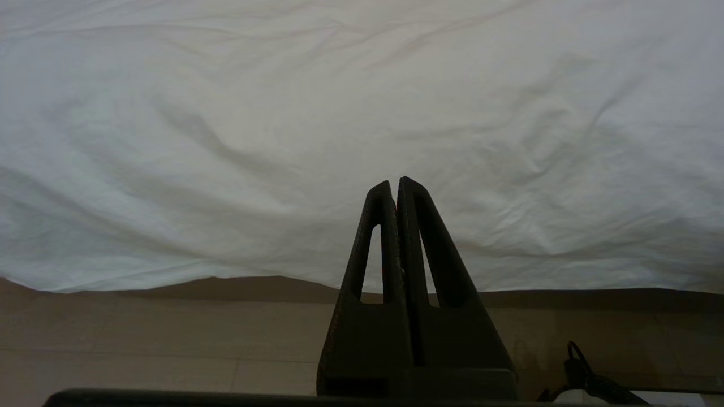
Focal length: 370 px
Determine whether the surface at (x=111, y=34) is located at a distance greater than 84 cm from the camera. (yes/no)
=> No.
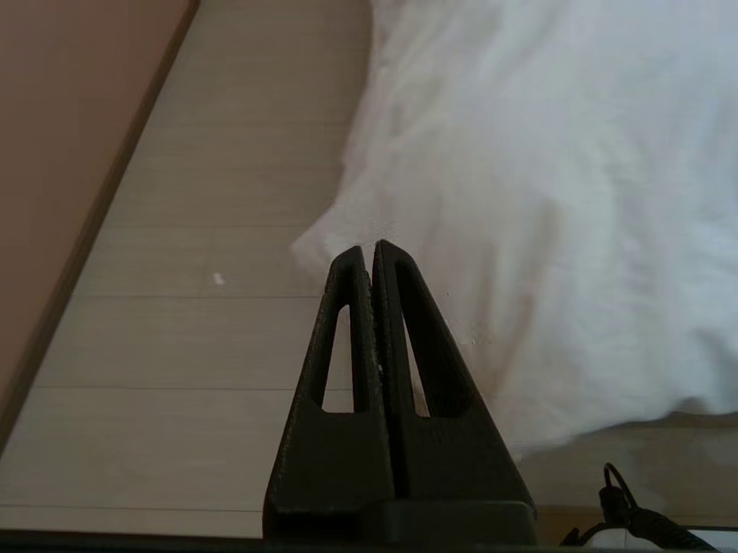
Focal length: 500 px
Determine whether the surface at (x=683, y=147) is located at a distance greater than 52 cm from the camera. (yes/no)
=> No.
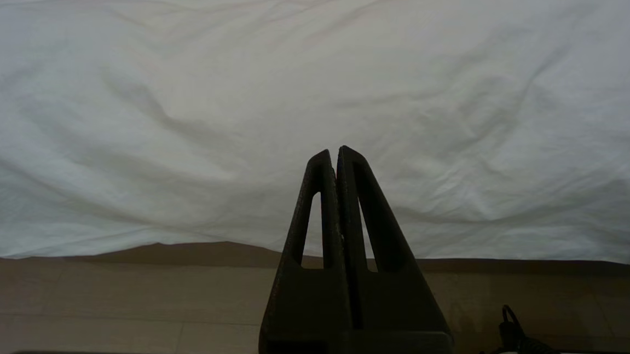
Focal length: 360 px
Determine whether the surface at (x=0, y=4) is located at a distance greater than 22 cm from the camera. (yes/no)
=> Yes.
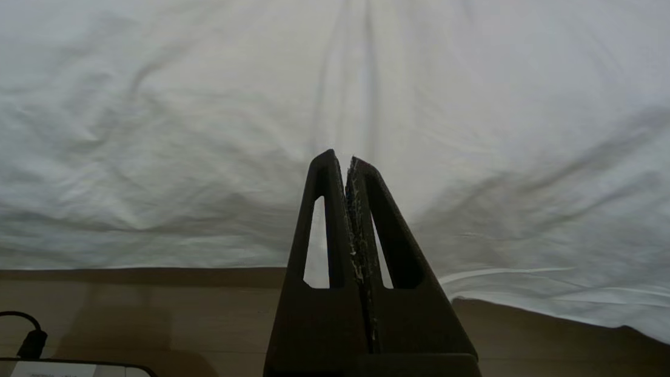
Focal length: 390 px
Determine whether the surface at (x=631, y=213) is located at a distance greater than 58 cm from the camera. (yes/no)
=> No.
